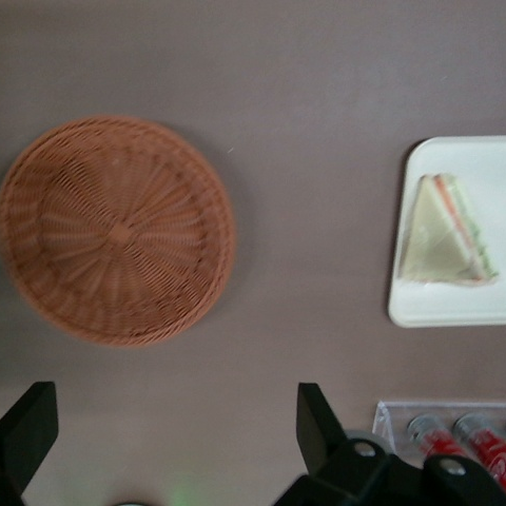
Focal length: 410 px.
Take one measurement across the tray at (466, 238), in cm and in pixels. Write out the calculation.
Actual size ≈ 27.0 cm
Endpoints: (466, 137), (466, 325)
Size in pixels = 325 - 137 = 188 px
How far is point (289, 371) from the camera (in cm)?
62.7
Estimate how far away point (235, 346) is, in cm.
61.2
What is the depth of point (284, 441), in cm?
67.0
